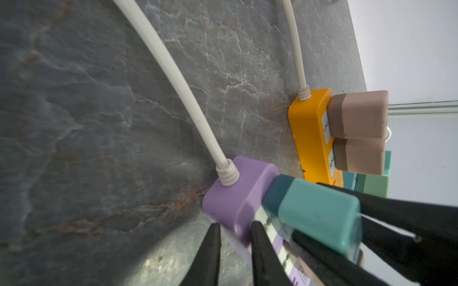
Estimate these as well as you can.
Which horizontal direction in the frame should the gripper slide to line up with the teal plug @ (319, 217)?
right
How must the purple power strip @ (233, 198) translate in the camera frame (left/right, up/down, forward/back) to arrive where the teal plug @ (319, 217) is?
right 0.042 m; down 0.003 m; back 0.017 m
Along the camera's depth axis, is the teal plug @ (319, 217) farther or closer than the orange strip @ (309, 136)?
closer
